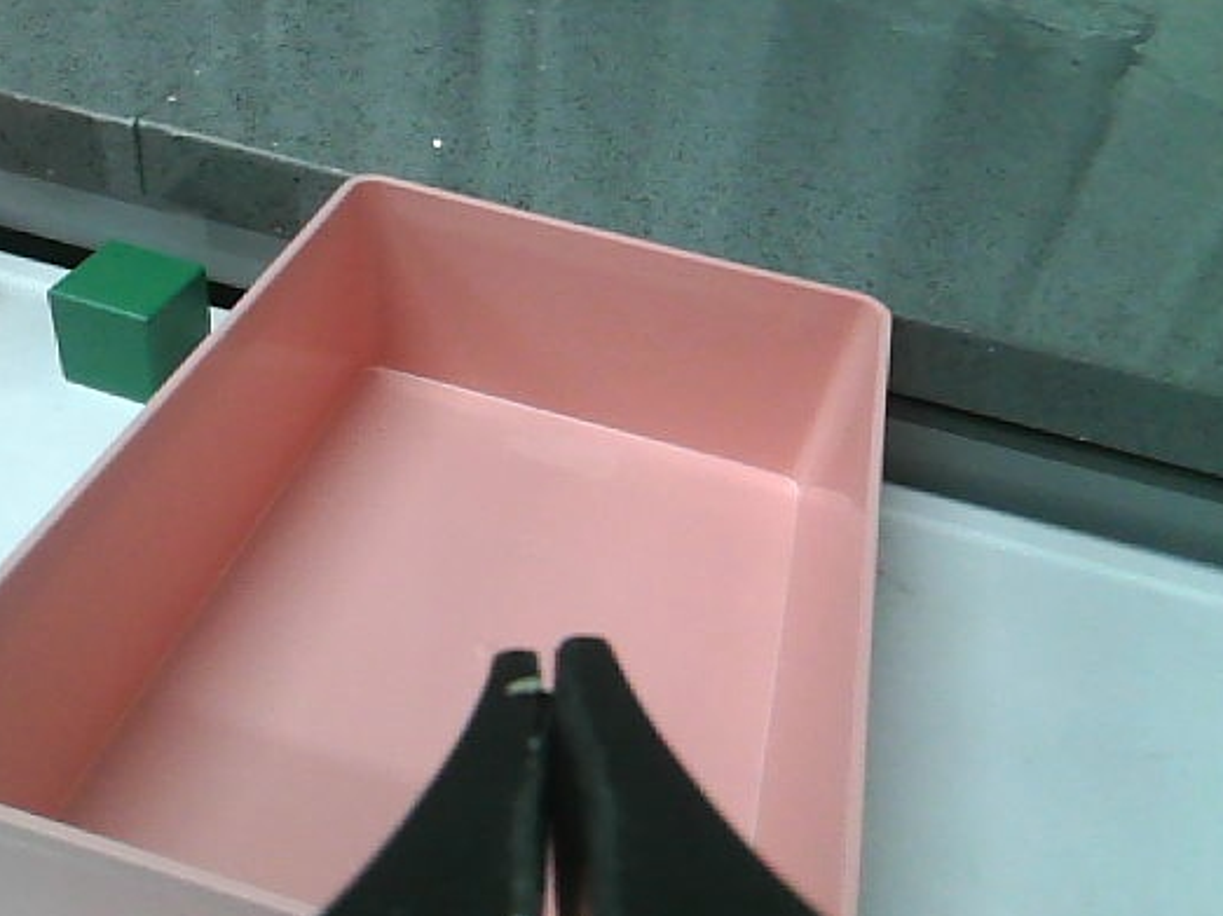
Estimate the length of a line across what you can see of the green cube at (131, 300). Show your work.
True size: about 6.7 cm
Edge pixels: (107, 389), (145, 249)
Size in the image = sqrt((145 - 107)^2 + (389 - 249)^2) = 145 px
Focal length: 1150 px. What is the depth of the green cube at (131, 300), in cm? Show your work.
Depth = focal length * true size / size in the image = 1150 * 6.7 / 145 = 53.1 cm
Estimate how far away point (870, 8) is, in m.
0.797
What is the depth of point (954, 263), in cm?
53.6
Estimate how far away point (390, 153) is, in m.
0.544
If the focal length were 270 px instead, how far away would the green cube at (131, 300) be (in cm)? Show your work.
Depth = focal length * true size / size in the image = 270 * 6.7 / 145 = 12.5 cm
